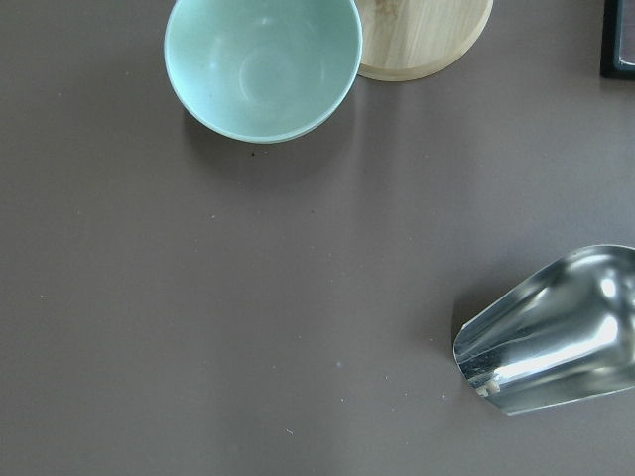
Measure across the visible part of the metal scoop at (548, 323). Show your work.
Real size ≈ 9.7 cm
Edge pixels: (537, 271), (566, 403)
Apparent size = √((566 - 537)² + (403 - 271)²) = 135 px
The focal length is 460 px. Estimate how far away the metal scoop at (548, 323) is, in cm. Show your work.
Depth = focal length × real size / apparent size = 460 × 9.7 / 135 = 33.1 cm
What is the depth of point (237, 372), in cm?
35.6
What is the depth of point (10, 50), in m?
0.382
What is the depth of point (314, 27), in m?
0.349
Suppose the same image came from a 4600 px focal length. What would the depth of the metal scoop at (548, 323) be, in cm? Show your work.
Depth = focal length × real size / apparent size = 4600 × 9.7 / 135 = 330.5 cm
